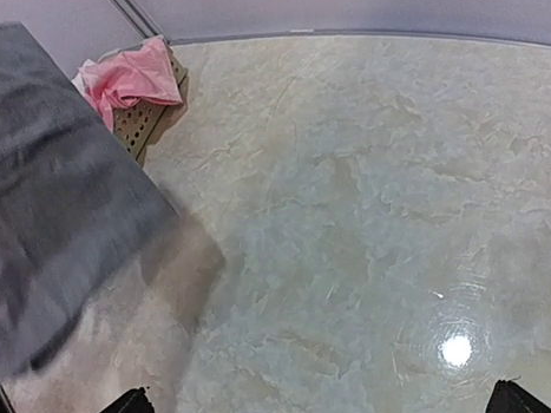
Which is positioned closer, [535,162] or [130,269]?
[535,162]

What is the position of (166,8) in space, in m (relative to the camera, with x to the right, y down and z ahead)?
(-0.219, -0.382, 0.705)

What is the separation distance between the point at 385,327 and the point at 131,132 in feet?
1.53

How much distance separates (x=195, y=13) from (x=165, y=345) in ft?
1.89

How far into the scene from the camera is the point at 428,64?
0.41 meters

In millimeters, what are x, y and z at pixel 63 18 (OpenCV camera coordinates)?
(-427, -366, 662)

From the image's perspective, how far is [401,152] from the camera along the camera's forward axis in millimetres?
375

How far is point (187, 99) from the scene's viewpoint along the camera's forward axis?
24.32 inches

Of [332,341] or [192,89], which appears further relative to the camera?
[192,89]

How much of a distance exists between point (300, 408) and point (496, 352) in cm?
16.1

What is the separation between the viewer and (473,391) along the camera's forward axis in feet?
0.80

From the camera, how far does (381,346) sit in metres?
0.30

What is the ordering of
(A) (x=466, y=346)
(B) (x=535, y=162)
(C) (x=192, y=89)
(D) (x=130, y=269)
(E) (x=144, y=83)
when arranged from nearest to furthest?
1. (A) (x=466, y=346)
2. (B) (x=535, y=162)
3. (D) (x=130, y=269)
4. (E) (x=144, y=83)
5. (C) (x=192, y=89)

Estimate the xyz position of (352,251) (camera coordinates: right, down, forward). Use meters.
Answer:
(0.068, 0.040, 0.350)

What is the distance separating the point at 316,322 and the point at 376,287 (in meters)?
0.06

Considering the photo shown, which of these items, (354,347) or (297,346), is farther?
(297,346)

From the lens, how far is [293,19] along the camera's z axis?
0.57 m

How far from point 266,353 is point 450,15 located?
1.404 feet

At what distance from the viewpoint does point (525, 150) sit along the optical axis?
31.0 centimetres

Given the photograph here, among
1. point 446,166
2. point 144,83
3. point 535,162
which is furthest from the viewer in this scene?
point 144,83

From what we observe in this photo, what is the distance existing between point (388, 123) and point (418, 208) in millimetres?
108

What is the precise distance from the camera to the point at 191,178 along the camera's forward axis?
20.04 inches

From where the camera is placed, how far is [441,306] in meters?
0.29
